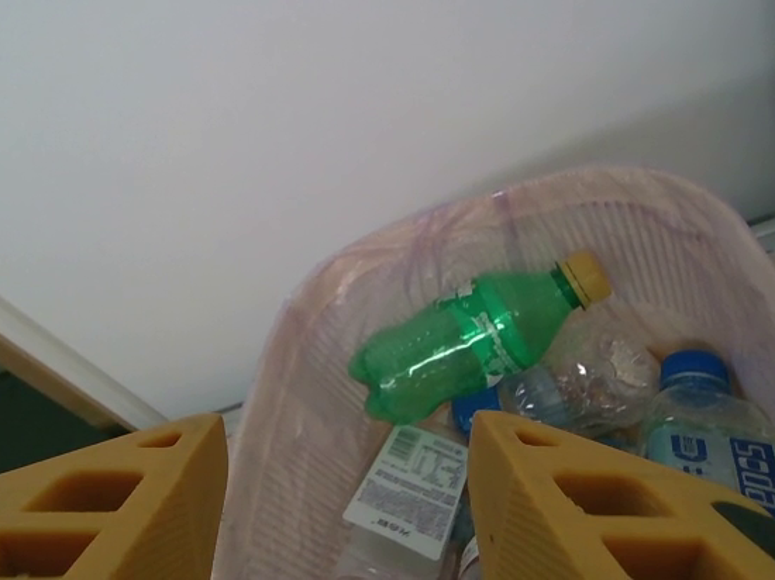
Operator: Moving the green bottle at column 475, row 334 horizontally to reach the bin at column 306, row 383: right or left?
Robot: Left
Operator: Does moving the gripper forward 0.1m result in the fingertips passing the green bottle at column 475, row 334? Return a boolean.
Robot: False
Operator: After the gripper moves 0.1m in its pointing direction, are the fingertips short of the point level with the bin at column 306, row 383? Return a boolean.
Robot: True
